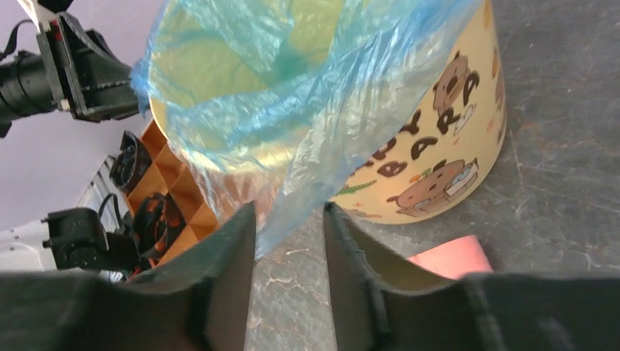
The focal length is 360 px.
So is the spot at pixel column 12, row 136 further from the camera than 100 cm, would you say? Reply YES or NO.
NO
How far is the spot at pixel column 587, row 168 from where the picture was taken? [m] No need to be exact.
~0.30 m
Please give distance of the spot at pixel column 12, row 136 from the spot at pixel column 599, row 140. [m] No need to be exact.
~0.89 m
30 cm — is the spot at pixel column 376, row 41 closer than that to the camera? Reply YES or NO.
YES
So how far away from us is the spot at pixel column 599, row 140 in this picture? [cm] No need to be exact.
~31 cm
